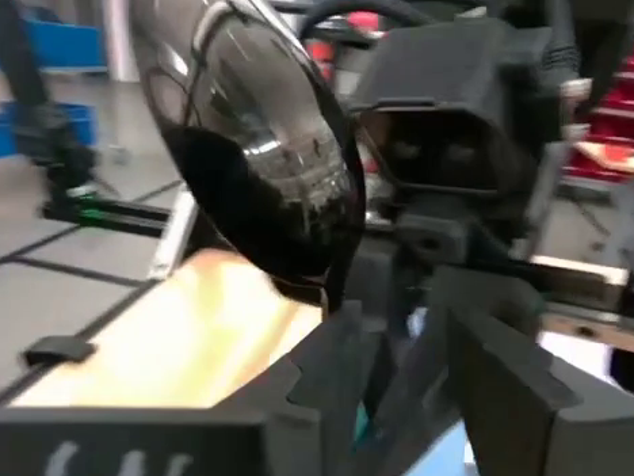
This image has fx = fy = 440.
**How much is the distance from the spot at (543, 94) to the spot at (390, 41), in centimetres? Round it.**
About 5 centimetres.

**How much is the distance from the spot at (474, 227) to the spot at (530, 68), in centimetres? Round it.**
About 5 centimetres.

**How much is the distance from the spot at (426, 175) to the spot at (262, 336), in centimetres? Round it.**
About 36 centimetres.

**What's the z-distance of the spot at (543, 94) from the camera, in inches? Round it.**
About 5 inches.

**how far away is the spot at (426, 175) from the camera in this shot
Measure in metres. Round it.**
About 0.15 metres.

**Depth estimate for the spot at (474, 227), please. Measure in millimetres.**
About 144 millimetres.

